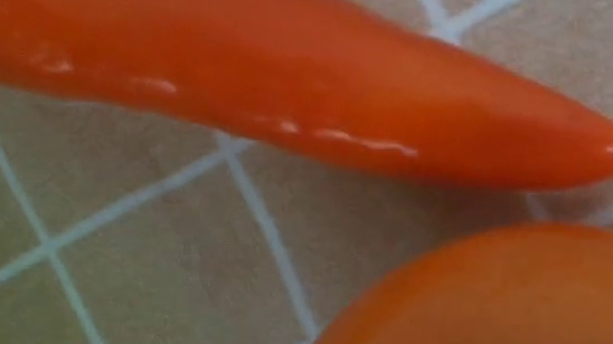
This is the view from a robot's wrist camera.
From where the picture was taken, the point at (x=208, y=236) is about 21.0cm away.
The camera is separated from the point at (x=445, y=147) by 16.5cm.
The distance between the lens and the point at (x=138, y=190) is 21.7cm.
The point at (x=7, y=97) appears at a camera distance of 23.0cm.
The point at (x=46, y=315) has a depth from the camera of 22.8cm.
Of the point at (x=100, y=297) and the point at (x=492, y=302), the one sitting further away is the point at (x=100, y=297).
